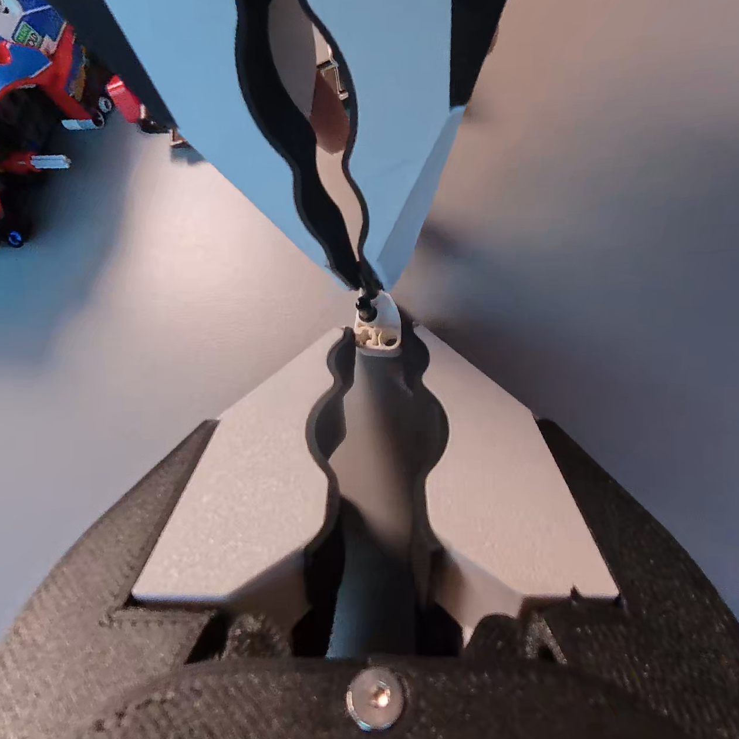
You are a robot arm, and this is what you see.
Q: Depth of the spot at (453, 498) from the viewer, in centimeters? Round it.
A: 8 centimeters
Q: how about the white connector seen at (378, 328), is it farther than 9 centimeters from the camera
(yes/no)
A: yes
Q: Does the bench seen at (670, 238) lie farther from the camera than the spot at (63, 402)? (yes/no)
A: no
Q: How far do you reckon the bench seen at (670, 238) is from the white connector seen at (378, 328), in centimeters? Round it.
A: 10 centimeters
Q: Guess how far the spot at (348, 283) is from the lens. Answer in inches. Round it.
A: 6 inches
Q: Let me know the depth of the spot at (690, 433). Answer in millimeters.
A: 130 millimeters
